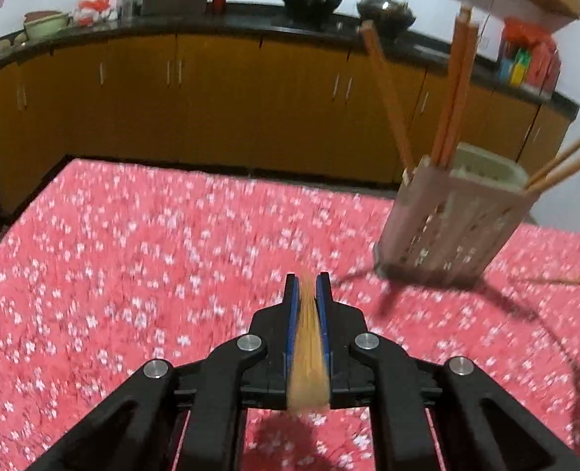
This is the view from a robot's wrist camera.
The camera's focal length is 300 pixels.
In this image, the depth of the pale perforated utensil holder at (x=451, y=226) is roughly 25.7 centimetres.
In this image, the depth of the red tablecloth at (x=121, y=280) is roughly 26.6 centimetres.
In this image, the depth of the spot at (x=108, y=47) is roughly 103.5 centimetres.
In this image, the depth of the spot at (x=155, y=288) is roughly 26.9 centimetres.
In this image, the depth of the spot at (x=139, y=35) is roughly 101.4 centimetres.
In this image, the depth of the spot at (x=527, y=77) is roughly 129.2 centimetres.
